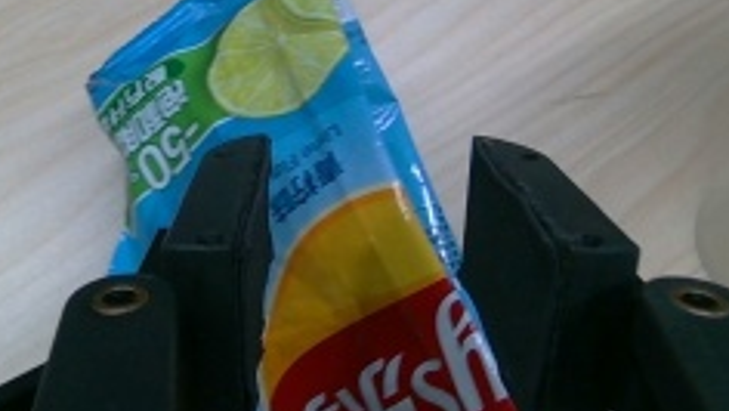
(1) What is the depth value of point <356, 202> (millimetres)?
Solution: ~129 millimetres
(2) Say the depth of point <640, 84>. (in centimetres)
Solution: ~26.3 centimetres
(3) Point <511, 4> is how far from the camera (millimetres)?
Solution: ~272 millimetres
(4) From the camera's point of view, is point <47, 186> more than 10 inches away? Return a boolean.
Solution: False
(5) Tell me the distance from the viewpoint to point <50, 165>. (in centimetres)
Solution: ~22.2 centimetres
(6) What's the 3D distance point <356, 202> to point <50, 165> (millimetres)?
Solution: ~142 millimetres
